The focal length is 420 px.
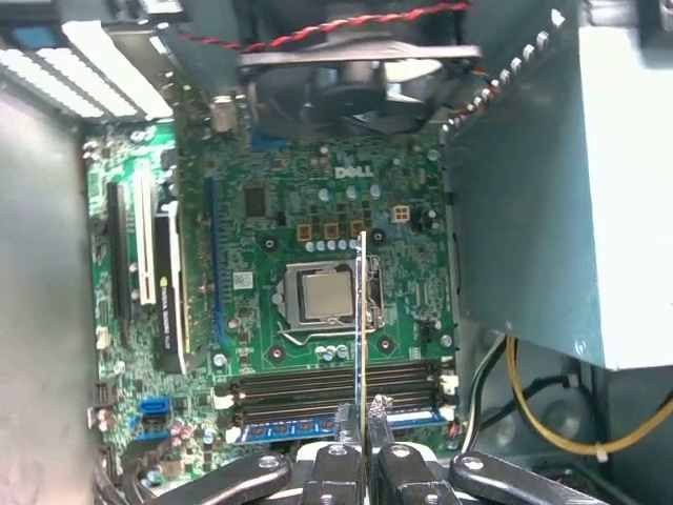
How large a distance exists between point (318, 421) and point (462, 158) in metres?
0.202

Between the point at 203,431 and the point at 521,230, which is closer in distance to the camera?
the point at 521,230

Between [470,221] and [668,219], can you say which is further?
[470,221]

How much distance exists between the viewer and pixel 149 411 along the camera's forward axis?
271 mm

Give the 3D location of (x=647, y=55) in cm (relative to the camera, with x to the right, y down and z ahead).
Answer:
(11.9, -7.8, 15.7)

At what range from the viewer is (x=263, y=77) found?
0.584 ft

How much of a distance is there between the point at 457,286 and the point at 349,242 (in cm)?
8.6

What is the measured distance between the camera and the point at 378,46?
14.8 cm

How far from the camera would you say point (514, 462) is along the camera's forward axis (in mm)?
302

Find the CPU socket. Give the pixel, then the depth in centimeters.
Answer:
(315, 294), 28.3 centimeters

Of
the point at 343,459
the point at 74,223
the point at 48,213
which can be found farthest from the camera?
the point at 74,223

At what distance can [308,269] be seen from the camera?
0.931 feet

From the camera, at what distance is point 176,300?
212mm

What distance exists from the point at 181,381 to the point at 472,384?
20.0 cm

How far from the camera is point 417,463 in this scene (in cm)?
10.2

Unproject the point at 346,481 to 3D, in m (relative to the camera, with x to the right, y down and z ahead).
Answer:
(0.003, 0.050, 0.094)

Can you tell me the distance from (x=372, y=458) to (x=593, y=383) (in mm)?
272

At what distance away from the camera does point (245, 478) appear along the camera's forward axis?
3.66 inches
